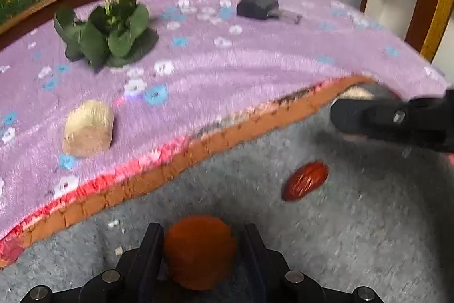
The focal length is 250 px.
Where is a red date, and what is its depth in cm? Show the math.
Position in the image: (305, 181)
Edges: (296, 169), (311, 192)
Apparent size = sqrt((311 - 296)^2 + (192 - 169)^2) = 27 px
Physical size ≈ 1.5 cm
Depth = focal length * physical size / apparent size = 250 * 1.5 / 27 = 13.9 cm
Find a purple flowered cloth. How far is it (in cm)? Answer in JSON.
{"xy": [225, 71], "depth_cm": 21.6}
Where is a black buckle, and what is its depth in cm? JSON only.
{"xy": [259, 7], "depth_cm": 26.6}
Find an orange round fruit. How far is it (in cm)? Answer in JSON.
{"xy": [199, 255], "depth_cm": 10.4}
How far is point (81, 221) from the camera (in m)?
0.14
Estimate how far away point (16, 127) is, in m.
0.22
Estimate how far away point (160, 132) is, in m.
0.18
